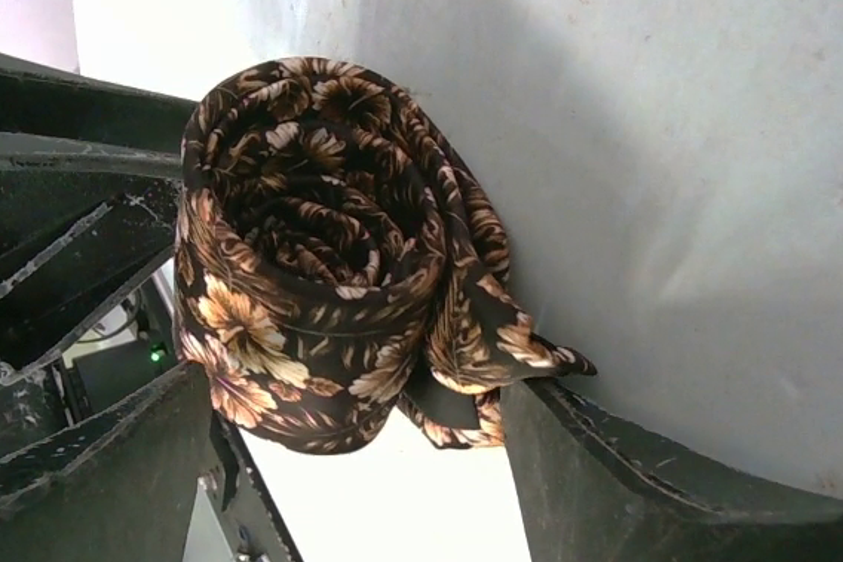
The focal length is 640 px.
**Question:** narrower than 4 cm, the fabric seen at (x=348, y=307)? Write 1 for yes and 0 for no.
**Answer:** 0

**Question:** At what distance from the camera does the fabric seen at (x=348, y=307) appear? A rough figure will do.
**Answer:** 12 cm

